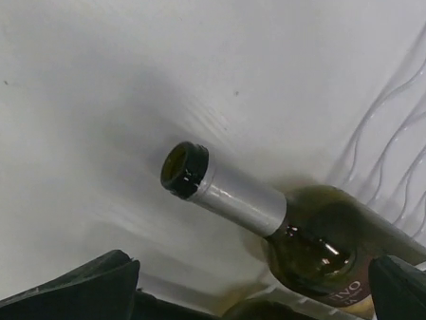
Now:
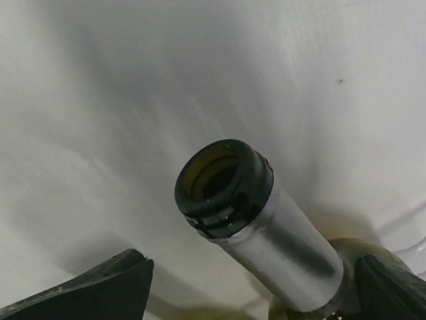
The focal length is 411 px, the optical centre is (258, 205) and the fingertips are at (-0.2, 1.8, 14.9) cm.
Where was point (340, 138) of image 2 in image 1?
[256, 127]
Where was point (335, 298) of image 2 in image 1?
[286, 217]
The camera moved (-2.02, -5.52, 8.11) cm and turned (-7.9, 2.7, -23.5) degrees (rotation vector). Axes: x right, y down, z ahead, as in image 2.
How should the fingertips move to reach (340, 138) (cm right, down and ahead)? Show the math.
In image 1: (256, 127)
Lens distortion: small
Without the rotation = (256, 127) rotated by (7.9, -2.7, 23.5) degrees = (281, 70)
Parallax in y = 70 - 138 = -68 px
Pixels from centre = 70 - 205 = -135 px
Depth = (focal length × move down - pixels from centre × move ahead) / parallax = (411 × (-5.52) - (-135) × 8.11) / (-68) = (-2268.72 - (-1094.85)) / (-68) = -1173.87 / (-68) = 17.3 cm
Right of the camera = (x - centre x) × depth / focal length = (340 - 258) × 17.3 / 411 = 3.5 cm
Down from the camera = (y - centre y) × depth / focal length = (138 - 205) × 17.3 / 411 = -2.8 cm
From the fingertips = (right, down, depth) - fingertips = (3.5, -2.8, 17.3) - (-0.2, 1.8, 14.9) = (3.7, -4.6, 2.4) cm
If I closed now, would that point be between the fingertips? no
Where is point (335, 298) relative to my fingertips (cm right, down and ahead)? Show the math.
In image 1: (286, 217)
Lens distortion: small
Without the rotation = (286, 217) rotated by (7.9, -2.7, 23.5) degrees = (272, 168)
Parallax in y = 168 - 298 = -130 px
Pixels from centre = 168 - 205 = -37 px
Depth = (focal length × move down - pixels from centre × move ahead) / parallax = (411 × (-5.52) - (-37) × 8.11) / (-130) = (-2268.72 - (-300.07)) / (-130) = -1968.65 / (-130) = 15.1 cm
Right of the camera = (x - centre x) × depth / focal length = (335 - 258) × 15.1 / 411 = 2.8 cm
Down from the camera = (y - centre y) × depth / focal length = (298 - 205) × 15.1 / 411 = 3.4 cm
From the fingertips = (right, down, depth) - fingertips = (2.8, 3.4, 15.1) - (-0.2, 1.8, 14.9) = (3.0, 1.6, 0.2) cm
If I closed now, would that point be between the fingertips? maybe
